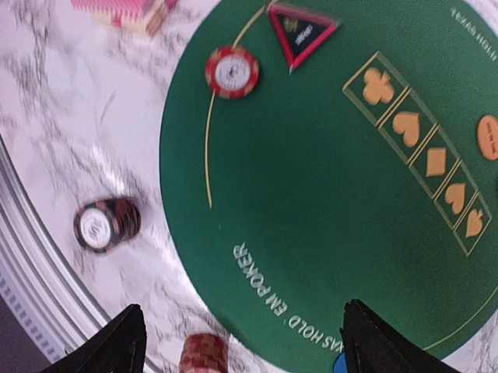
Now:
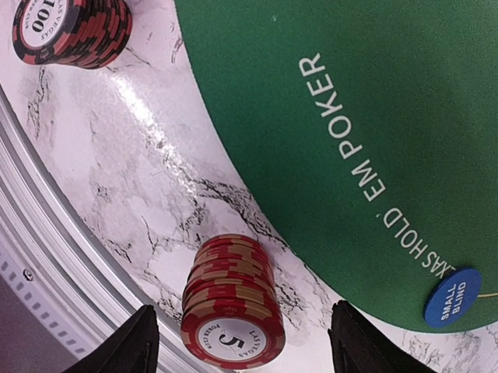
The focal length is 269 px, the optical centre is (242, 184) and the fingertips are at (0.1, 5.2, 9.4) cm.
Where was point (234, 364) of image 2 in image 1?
out of view
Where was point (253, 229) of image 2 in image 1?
[214, 330]
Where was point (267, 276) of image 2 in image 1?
[222, 354]
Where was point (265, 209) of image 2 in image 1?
[220, 321]
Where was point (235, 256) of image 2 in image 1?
[204, 344]
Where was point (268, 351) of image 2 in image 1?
out of view
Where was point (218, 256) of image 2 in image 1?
[196, 344]
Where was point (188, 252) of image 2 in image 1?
[180, 342]
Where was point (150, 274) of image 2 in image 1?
[157, 353]
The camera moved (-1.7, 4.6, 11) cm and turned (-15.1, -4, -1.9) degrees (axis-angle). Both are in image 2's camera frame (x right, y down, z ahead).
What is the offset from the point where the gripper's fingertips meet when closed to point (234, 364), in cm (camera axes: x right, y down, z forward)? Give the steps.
Match in image 1: out of view, so can't triangulate
Depth ~ 9.1 cm
Right of the camera ~ -0.3 cm
Down from the camera ~ 7.3 cm
Offset = (right, down, depth) - fingertips = (-0.3, 7.3, 9.1) - (0.1, 5.2, 9.4) = (-0.4, 2.1, -0.3) cm
Between the fingers? maybe
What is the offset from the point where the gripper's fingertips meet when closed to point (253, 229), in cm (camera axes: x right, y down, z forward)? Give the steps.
Match in image 1: (214, 330)
Lens distortion: too large to triangulate
Depth ~ 12.6 cm
Right of the camera = (x - centre x) * depth / focal length = (253 - 242) * 12.6 / 269 = 0.5 cm
Down from the camera = (y - centre y) * depth / focal length = (229 - 184) * 12.6 / 269 = 2.1 cm
Offset = (right, down, depth) - fingertips = (0.5, 2.1, 12.6) - (0.1, 5.2, 9.4) = (0.4, -3.1, 3.2) cm
Between the fingers? no
